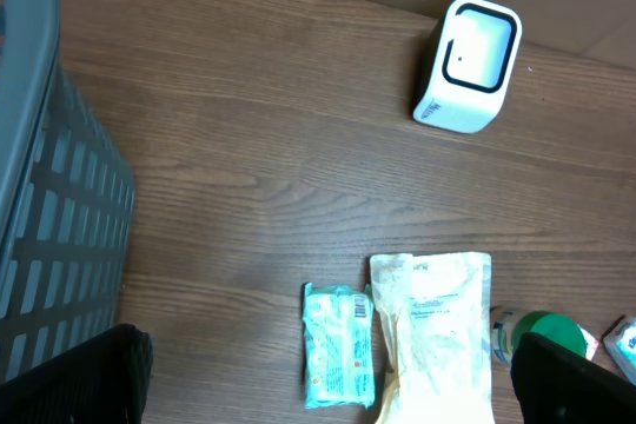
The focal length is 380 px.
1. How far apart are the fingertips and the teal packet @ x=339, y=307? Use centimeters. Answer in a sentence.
The gap between the jaw tips and the teal packet @ x=339, y=307 is about 31.4 cm.
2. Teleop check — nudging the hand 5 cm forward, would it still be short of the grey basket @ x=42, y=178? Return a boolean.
true
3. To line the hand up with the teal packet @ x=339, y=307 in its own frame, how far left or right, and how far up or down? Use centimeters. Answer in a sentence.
It's 1.1 cm to the right and 19.4 cm down in the gripper's frame.
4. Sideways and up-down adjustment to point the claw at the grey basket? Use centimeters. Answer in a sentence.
To face the grey basket head-on, the hand should translate 14.0 cm to the left and 0.6 cm up.
